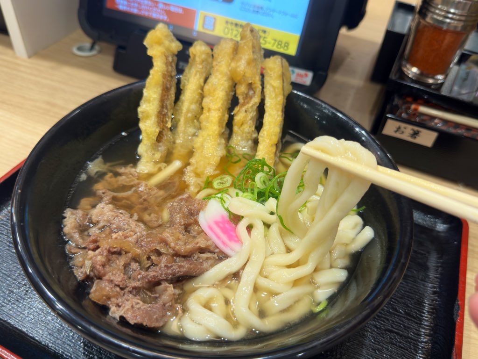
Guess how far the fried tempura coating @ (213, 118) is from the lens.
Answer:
roughly 37 centimetres
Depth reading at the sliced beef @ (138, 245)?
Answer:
roughly 31 centimetres
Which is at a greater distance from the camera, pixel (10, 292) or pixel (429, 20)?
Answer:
pixel (429, 20)
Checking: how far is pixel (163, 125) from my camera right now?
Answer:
roughly 38 centimetres
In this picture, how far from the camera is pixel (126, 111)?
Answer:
roughly 38 centimetres
